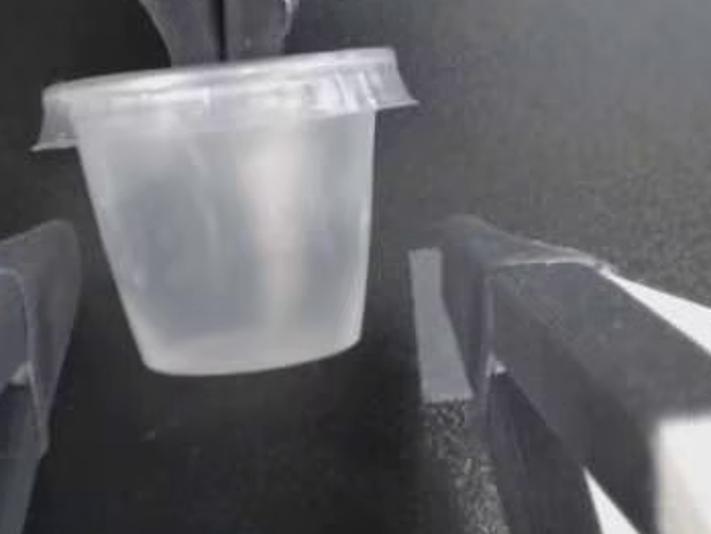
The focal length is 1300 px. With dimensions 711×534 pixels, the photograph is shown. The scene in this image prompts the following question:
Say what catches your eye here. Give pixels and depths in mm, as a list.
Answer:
- cup (231, 221): 141 mm

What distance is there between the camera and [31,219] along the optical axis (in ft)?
0.555

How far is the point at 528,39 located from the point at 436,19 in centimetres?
1.4

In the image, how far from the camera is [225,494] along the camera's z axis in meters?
0.166

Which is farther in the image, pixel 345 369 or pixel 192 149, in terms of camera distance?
pixel 345 369

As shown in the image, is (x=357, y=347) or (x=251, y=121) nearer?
(x=251, y=121)

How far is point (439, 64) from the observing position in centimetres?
18.6

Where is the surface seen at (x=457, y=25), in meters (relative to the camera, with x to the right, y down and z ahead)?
(0.015, -0.035, 0.188)

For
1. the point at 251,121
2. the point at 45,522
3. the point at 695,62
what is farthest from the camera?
the point at 695,62

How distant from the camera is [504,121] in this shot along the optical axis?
0.186 m

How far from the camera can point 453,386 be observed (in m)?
0.175

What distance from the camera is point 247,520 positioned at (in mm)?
166

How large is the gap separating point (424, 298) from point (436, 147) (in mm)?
22

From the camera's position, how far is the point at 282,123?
0.138 m

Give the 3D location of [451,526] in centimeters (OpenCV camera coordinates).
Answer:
(1.2, 3.3, 17.0)

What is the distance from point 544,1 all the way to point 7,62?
0.078 metres

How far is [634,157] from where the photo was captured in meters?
0.188

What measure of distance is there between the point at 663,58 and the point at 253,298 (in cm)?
8.2
